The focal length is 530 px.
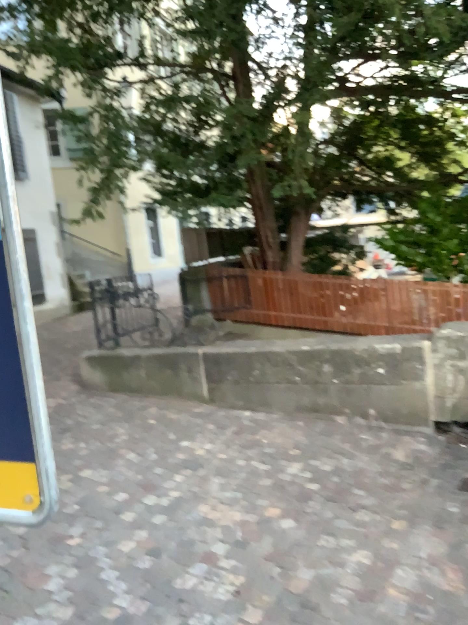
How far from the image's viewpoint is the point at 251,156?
466 centimetres

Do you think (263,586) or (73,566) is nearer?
(263,586)

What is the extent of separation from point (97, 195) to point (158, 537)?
300 centimetres

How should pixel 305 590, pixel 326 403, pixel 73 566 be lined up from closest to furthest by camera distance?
pixel 305 590 < pixel 73 566 < pixel 326 403

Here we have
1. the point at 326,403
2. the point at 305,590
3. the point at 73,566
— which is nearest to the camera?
the point at 305,590

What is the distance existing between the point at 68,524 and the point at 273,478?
1.34 meters

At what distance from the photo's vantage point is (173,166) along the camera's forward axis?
482cm

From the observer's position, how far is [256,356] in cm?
489

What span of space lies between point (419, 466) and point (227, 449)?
1.44 meters

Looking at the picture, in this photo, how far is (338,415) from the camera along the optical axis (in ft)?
15.0

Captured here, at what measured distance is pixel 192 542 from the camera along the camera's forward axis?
2850 mm

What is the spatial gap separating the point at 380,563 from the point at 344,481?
0.97 metres

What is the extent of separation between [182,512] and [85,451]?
1446 mm

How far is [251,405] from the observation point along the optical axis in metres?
4.97

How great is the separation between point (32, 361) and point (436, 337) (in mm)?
3740

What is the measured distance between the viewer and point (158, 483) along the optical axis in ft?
11.9

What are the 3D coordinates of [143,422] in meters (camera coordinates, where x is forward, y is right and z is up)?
(4.92, -0.83, -1.09)

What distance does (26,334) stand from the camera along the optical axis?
90 centimetres

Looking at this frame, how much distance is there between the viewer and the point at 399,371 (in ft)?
14.0

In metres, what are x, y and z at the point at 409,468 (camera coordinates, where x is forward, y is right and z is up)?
(3.59, 1.21, -1.11)

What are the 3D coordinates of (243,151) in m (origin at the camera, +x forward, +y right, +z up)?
(4.67, 0.10, 1.37)
